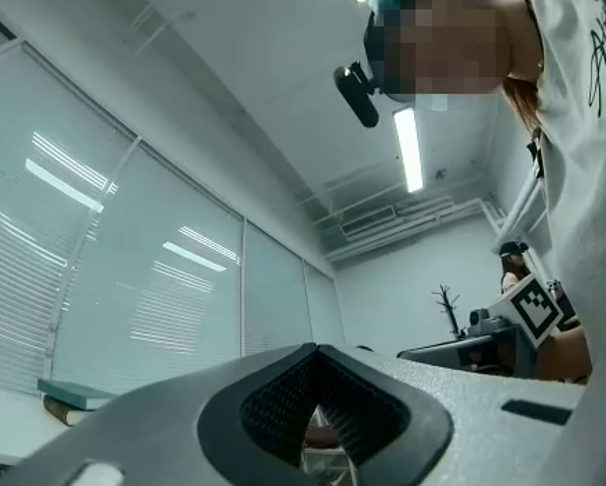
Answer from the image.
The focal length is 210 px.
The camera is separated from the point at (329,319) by 2.9 meters.
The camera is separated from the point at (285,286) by 2.2 meters.
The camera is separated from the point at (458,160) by 2.6 meters.
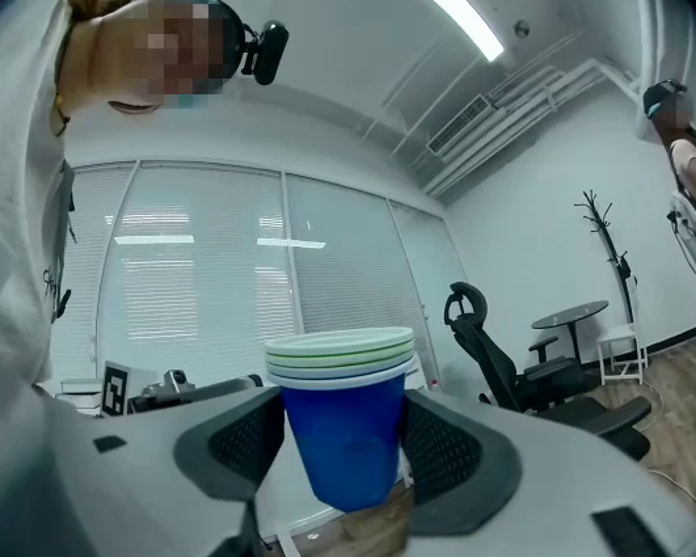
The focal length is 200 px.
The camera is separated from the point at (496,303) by 2.1 meters.
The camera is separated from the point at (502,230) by 2.1 meters.
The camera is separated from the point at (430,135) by 2.3 meters.
